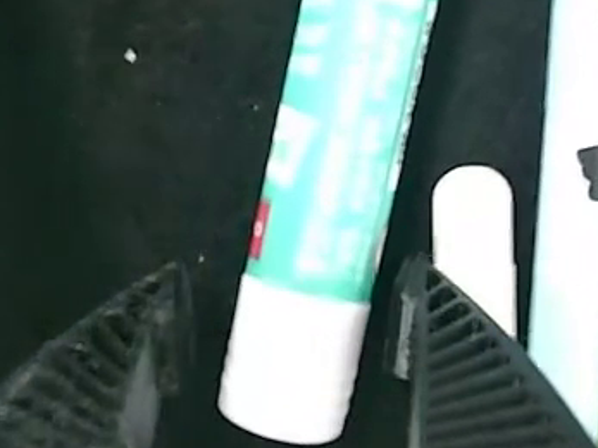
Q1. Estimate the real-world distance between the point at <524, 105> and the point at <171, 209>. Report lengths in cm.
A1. 6.2

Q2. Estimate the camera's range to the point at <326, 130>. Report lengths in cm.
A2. 12.1

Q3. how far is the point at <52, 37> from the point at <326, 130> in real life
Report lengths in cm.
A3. 5.2

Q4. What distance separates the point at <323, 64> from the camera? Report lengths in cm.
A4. 12.1

